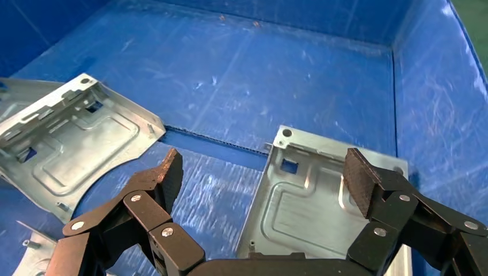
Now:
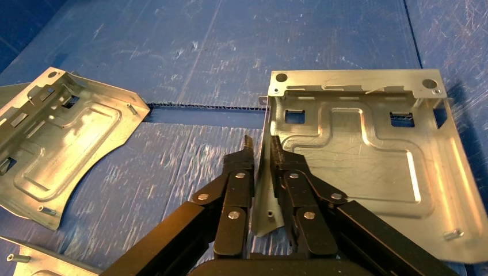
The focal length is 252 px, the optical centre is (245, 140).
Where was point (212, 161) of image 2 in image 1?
[213, 190]
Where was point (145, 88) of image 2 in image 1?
[164, 110]
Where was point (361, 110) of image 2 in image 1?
[342, 176]
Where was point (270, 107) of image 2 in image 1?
[271, 153]
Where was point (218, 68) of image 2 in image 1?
[231, 107]
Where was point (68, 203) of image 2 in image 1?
[81, 202]
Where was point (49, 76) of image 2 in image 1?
[81, 82]
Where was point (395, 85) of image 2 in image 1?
[371, 162]
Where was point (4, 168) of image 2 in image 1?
[24, 156]
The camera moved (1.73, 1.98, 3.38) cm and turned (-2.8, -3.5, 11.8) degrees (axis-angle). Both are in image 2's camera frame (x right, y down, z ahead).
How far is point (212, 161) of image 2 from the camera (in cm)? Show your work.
Same point in image 1: (213, 190)
Lens distortion: small
Corrected for the turn = (213, 190) rotated by (2.8, 3.5, -11.8) degrees = (238, 181)
Parallax in x = 238 − 212 = 26 px
Pixels from centre = 238 − 245 = -7 px
Depth = (focal length × move right − pixels from centre × move ahead) / parallax = (252 × 1.73 − (-7) × 3.38) / 26 = (435.96 − (-23.66)) / 26 = 459.62 / 26 = 17.7 cm
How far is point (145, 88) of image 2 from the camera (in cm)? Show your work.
Same point in image 1: (164, 110)
Lens distortion: small
Corrected for the turn = (164, 110) rotated by (2.8, 3.5, -11.8) degrees = (175, 114)
Parallax in x = 175 − 145 = 30 px
Pixels from centre = 175 − 245 = -70 px
Depth = (focal length × move right − pixels from centre × move ahead) / parallax = (252 × 1.73 − (-70) × 3.38) / 30 = (435.96 − (-236.6)) / 30 = 672.56 / 30 = 22.4 cm
